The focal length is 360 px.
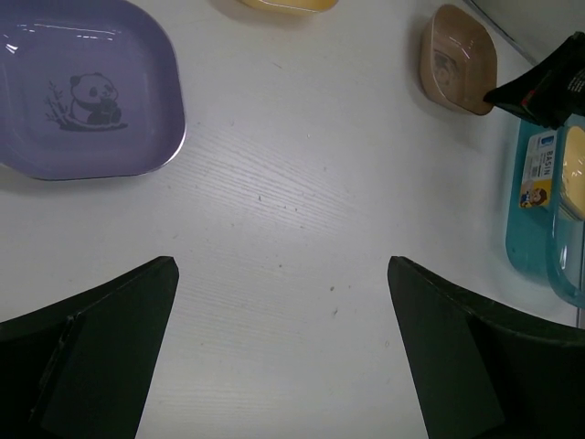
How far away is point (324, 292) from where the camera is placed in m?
0.390

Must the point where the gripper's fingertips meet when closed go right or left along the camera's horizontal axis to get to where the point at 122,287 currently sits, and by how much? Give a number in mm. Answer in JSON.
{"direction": "left", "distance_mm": 46}

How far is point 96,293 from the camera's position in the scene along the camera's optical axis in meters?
0.102

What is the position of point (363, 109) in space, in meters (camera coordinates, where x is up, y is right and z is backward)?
(0.140, 0.083, -0.434)

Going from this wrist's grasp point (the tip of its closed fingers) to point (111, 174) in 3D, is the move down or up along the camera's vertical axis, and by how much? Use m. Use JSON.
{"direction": "up", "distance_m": 0.057}

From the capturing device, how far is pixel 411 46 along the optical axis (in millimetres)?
484

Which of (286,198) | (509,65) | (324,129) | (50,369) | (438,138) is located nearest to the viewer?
(50,369)

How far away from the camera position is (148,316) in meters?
0.122

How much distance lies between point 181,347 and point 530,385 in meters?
0.300

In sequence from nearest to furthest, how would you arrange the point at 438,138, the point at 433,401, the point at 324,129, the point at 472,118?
1. the point at 433,401
2. the point at 324,129
3. the point at 438,138
4. the point at 472,118

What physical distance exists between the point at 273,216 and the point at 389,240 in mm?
160

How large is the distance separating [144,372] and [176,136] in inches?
8.83

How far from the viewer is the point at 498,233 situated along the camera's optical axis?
553 millimetres

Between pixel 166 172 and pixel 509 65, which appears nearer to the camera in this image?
pixel 166 172

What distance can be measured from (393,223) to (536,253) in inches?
9.56

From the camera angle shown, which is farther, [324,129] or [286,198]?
[324,129]

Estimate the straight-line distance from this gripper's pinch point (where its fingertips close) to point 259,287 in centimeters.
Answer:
21.1

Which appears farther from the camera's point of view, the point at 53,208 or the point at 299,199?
the point at 299,199

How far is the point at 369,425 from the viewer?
16.12 inches

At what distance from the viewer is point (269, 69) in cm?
37.4

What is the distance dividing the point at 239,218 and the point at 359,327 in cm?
18.9

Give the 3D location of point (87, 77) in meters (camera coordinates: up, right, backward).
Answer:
(0.121, -0.170, -0.290)

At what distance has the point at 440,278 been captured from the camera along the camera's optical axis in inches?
4.55

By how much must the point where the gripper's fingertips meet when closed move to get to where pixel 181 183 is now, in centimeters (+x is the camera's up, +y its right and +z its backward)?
(5.3, -9.7, -17.4)

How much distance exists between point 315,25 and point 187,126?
0.659ft

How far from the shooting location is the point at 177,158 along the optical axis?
0.323 meters

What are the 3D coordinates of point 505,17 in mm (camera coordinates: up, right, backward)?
(351, 358, -600)
